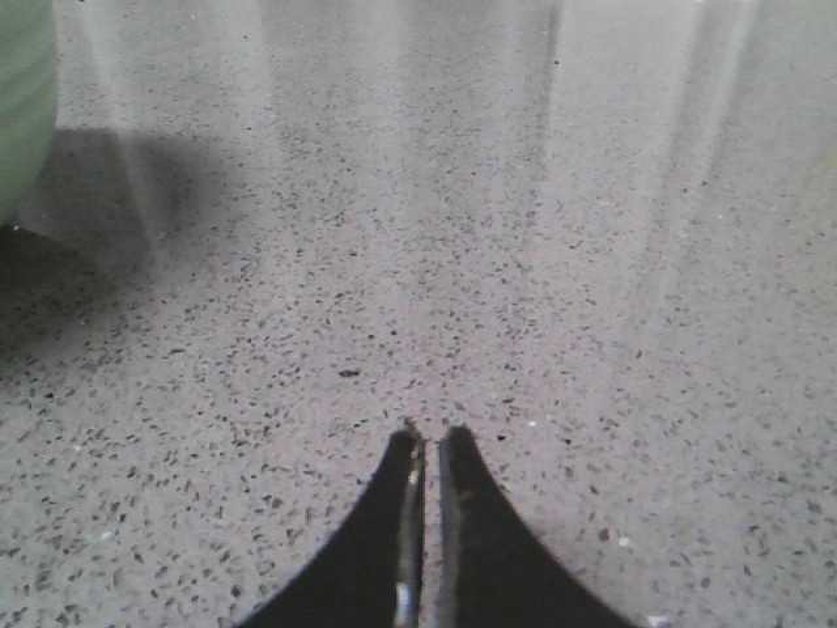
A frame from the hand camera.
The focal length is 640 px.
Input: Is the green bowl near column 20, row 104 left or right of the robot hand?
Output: Left.
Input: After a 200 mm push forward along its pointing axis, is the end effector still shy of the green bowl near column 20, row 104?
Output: No.
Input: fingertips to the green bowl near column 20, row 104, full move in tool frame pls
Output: Left by 119 mm, then up by 58 mm, then forward by 104 mm.
